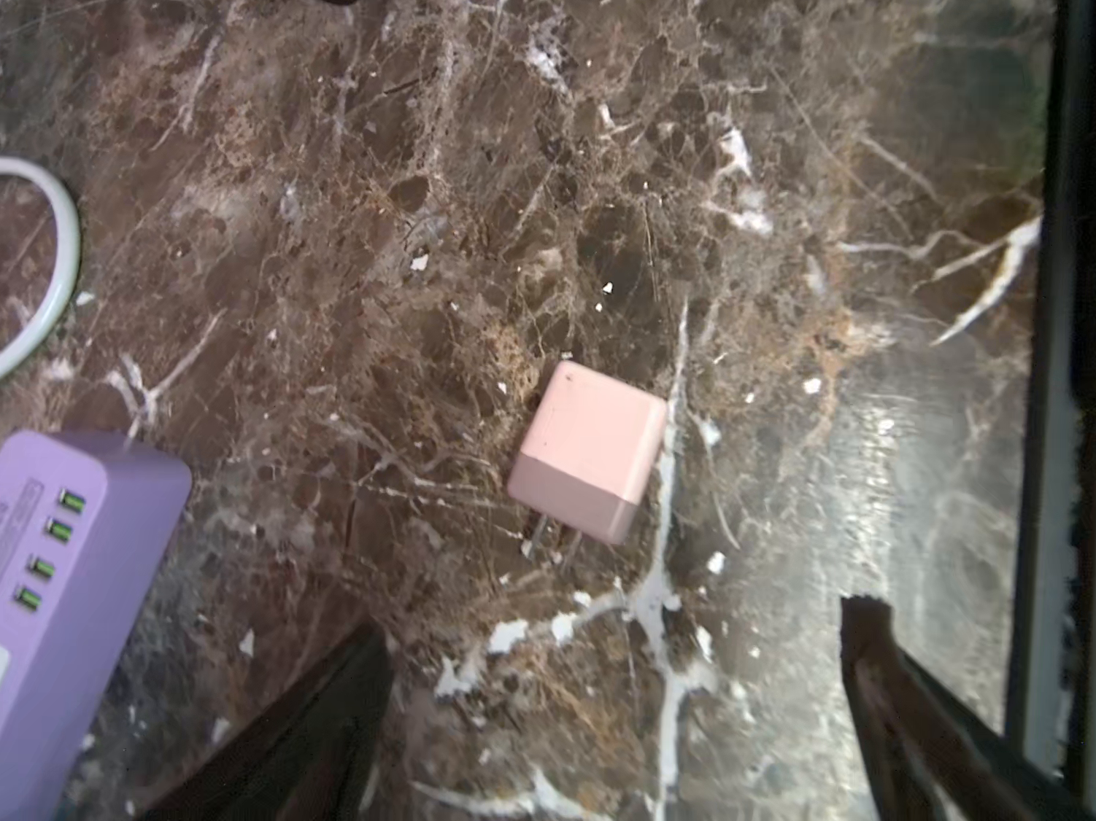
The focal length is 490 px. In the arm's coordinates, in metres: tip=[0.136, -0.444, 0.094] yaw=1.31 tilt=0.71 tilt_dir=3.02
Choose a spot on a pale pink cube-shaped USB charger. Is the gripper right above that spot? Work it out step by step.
Pale pink cube-shaped USB charger: at (589, 451)
Going straight down, the gripper lands at: (641, 579)
Error right in the image ≈ -0.014 m
Error up in the image ≈ 0.040 m
Image right, in the arm's axes = (cos(yaw), sin(yaw)) = (cos(1.31), sin(1.31)) = (0.258, 0.966)
Image up, in the arm's axes = (-sin(yaw), cos(yaw)) = (-0.966, 0.258)
Move = error right * image right + error up * image up = -0.014 * (0.258, 0.966) + 0.040 * (-0.966, 0.258) = (-0.042, -0.003) m
Target = tip + move = (0.136, -0.444) + (-0.042, -0.003) = (0.094, -0.447) m
Length of the move = sqrt((-0.042)^2 + (-0.003)^2) = 0.042 m
Lined up (within 0.02 m)? 0.042 >= 0.02, so no
